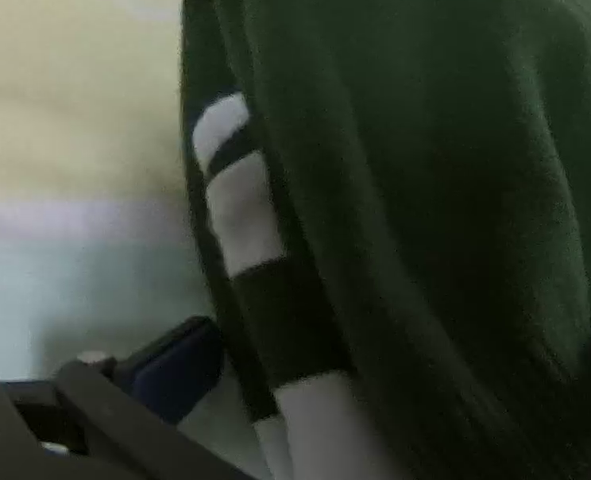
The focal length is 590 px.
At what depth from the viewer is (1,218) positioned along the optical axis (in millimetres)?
160

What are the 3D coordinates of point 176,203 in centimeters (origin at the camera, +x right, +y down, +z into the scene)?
(-3.6, -1.0, 17.7)

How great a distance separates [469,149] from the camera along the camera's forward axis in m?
0.125

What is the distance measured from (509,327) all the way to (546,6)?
9.1 centimetres

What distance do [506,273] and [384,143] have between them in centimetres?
3.8

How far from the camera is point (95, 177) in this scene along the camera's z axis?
6.84 inches

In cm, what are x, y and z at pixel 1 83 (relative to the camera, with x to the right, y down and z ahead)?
(-10.2, -4.8, 17.8)

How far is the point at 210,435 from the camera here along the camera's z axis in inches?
5.88

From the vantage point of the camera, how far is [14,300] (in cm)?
15.2

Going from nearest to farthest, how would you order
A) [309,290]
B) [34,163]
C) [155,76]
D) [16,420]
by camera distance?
1. [16,420]
2. [309,290]
3. [34,163]
4. [155,76]

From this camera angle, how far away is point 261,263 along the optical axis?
0.121m

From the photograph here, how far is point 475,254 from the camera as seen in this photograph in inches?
4.74

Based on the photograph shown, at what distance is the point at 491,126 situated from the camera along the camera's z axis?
0.126 metres

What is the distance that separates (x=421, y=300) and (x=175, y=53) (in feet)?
0.442

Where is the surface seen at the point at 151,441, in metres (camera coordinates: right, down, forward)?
(-0.021, 0.028, 0.078)

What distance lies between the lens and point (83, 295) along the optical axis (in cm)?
15.8

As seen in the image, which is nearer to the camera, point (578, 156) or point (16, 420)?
point (16, 420)

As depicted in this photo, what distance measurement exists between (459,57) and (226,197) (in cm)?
6.2

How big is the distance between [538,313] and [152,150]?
12.4 centimetres

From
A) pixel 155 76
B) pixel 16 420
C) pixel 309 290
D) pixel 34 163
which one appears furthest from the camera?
pixel 155 76

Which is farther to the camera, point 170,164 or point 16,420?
point 170,164

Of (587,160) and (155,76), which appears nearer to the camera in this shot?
(587,160)

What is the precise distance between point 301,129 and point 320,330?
3.9 cm
